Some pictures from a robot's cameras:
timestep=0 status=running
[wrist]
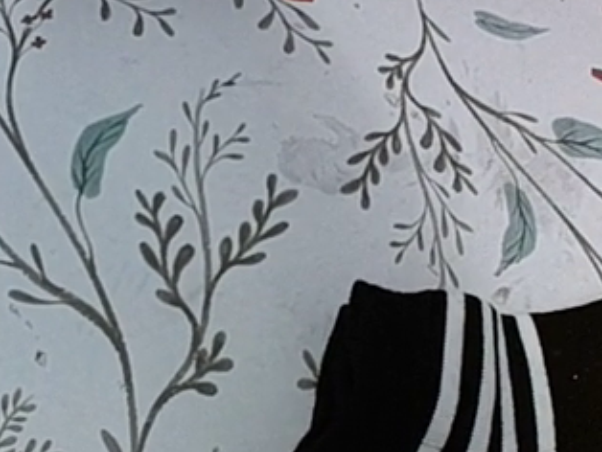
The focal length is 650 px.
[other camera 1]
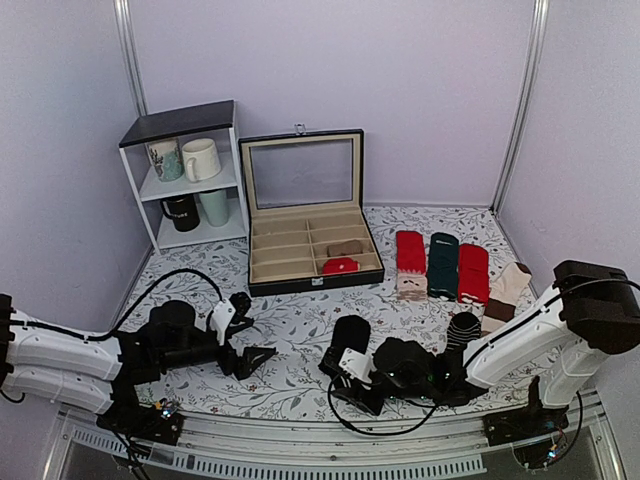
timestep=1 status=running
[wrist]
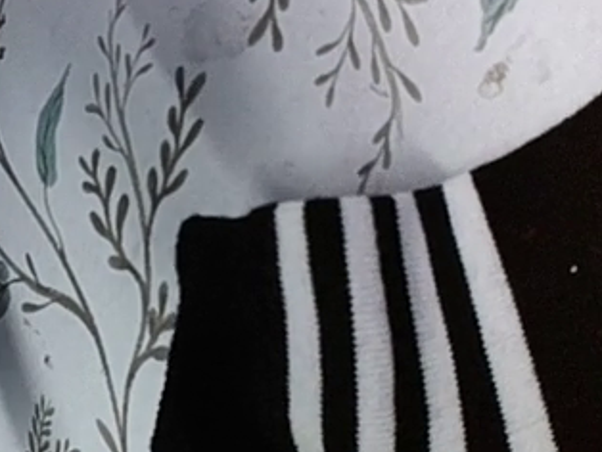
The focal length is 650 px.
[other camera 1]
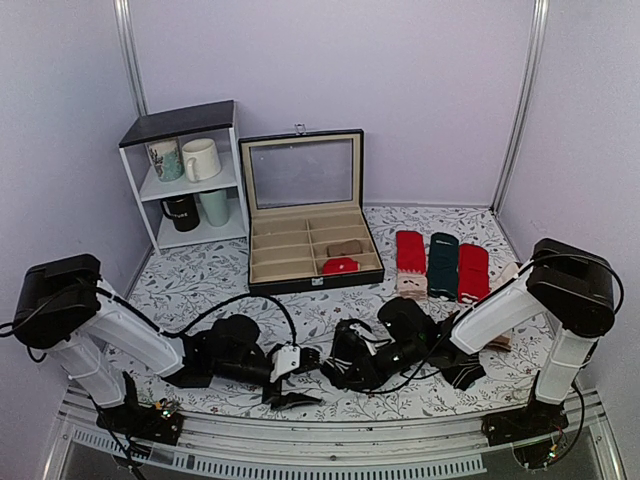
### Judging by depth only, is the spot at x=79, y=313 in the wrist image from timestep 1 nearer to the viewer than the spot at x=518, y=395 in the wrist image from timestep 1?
no

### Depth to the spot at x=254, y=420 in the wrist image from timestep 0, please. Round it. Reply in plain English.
It's roughly 13 cm from the lens.

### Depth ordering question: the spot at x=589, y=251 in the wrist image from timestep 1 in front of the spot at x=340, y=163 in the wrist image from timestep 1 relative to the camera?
yes

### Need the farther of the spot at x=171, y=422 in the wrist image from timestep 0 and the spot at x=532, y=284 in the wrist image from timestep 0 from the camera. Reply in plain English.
Farther: the spot at x=532, y=284 in the wrist image from timestep 0

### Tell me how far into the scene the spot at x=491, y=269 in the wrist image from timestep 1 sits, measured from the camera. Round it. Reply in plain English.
That's 8 cm.

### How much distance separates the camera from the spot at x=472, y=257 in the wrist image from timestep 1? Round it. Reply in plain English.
Close to 8 cm.

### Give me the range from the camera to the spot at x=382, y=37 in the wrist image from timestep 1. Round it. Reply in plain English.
It's roughly 10 cm from the lens.

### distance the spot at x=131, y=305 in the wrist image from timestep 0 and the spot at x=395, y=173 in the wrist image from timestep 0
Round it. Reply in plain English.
My estimate is 7 cm.

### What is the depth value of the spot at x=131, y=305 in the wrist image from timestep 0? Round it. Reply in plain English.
Looks like 13 cm.

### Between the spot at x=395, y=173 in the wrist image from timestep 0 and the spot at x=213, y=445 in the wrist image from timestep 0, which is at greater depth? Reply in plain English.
The spot at x=395, y=173 in the wrist image from timestep 0 is further away.

